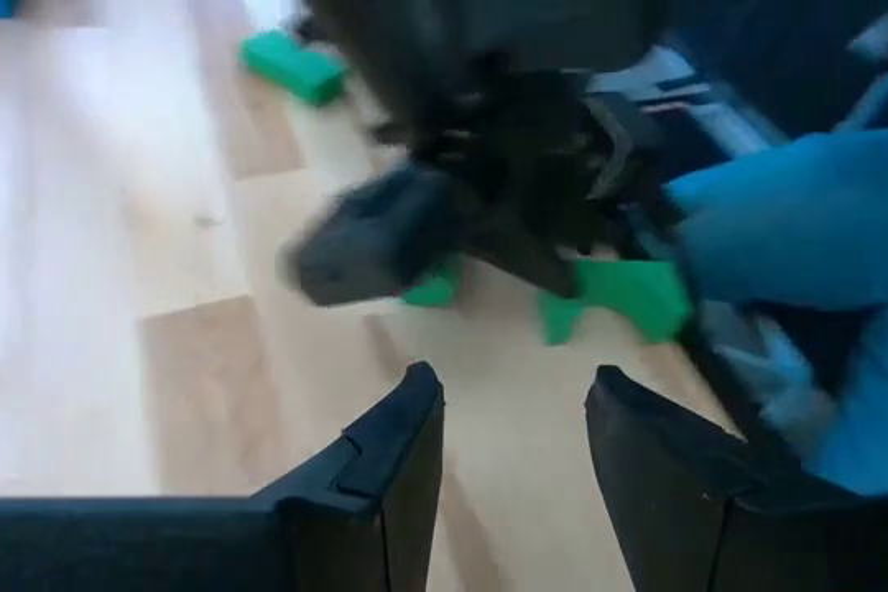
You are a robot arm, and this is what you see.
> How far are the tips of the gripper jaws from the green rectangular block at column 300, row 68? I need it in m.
0.280
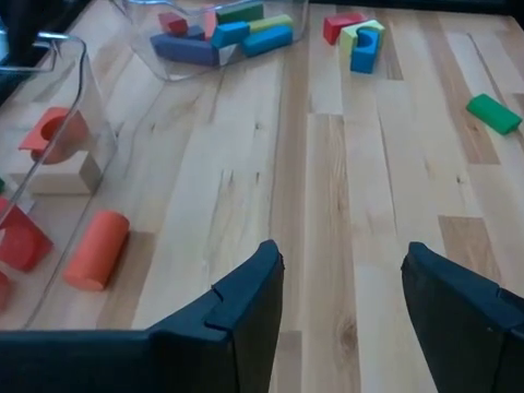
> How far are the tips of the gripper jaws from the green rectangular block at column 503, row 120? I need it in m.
0.404
